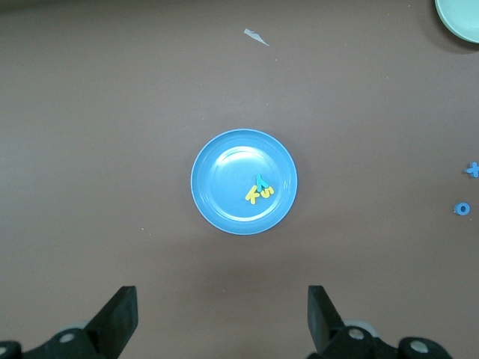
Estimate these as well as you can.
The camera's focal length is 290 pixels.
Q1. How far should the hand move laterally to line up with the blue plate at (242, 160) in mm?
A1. right 10

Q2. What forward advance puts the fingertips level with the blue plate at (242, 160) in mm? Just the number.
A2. 398

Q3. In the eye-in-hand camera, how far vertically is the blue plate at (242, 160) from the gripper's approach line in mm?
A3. up 70

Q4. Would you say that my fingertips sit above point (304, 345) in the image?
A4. yes

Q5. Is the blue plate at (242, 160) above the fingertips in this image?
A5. yes

